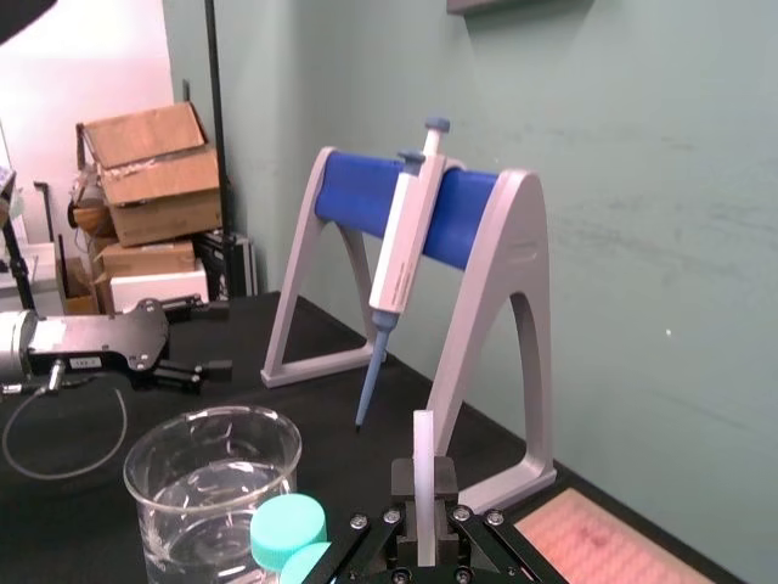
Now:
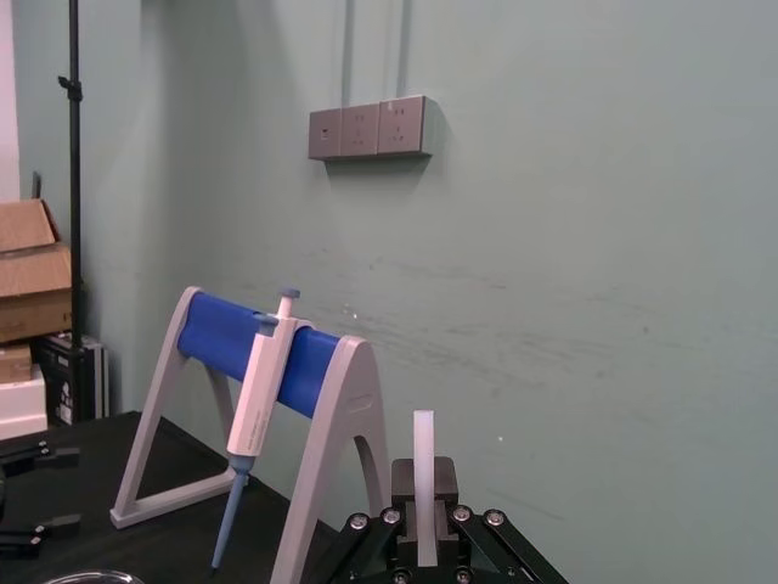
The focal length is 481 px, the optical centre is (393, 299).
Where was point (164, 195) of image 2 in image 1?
[297, 84]
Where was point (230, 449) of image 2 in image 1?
[373, 304]
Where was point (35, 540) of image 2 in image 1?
[195, 378]
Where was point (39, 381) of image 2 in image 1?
[201, 272]
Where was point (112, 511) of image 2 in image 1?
[262, 372]
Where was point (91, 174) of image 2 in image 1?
[230, 73]
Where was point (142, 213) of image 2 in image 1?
[277, 106]
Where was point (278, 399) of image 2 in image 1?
[425, 252]
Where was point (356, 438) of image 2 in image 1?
[514, 297]
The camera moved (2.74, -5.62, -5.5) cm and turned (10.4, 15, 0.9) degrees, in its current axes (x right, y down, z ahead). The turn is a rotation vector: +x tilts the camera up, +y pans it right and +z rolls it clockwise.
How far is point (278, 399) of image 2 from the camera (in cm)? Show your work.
In image 1: (425, 252)
Lens distortion: small
Corrected for the turn = (425, 252) rotated by (-10.4, -15, -0.9) degrees = (297, 341)
Disparity in y = 341 - 399 = -58 px
Pixels from centre = 341 - 299 = 42 px
Depth = (focal length * move down - pixels from centre * move ahead) / disparity = (481 * (-5.62) - 42 * (-5.5)) / (-58) = (-2703.22 - (-231)) / (-58) = -2472.22 / (-58) = 42.6 cm
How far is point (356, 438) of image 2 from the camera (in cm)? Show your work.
In image 1: (514, 297)
Lens distortion: small
Corrected for the turn = (514, 297) rotated by (-10.4, -15, -0.9) degrees = (387, 384)
Disparity in y = 384 - 438 = -54 px
Pixels from centre = 384 - 299 = 85 px
Depth = (focal length * move down - pixels from centre * move ahead) / disparity = (481 * (-5.62) - 85 * (-5.5)) / (-54) = (-2703.22 - (-467.5)) / (-54) = -2235.72 / (-54) = 41.4 cm
